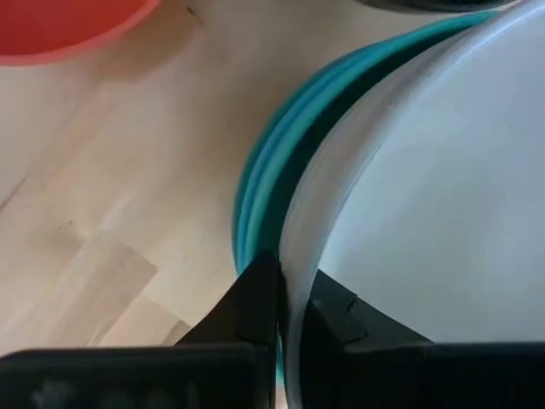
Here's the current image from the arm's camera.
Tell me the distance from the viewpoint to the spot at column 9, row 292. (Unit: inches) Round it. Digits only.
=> 8
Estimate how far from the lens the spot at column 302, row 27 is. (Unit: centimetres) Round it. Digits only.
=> 20
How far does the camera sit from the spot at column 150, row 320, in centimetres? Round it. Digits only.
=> 22
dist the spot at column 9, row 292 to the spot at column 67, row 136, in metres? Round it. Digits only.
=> 0.10
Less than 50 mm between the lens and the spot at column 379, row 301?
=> No
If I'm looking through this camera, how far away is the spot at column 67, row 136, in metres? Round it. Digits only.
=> 0.19
